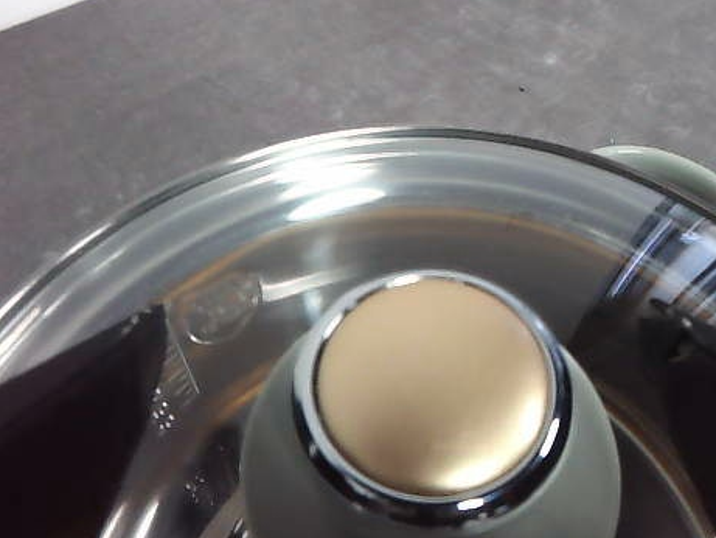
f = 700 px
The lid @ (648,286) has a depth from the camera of 22.3 cm.
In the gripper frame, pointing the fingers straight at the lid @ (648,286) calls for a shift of 7.6 cm right and 3.7 cm down.
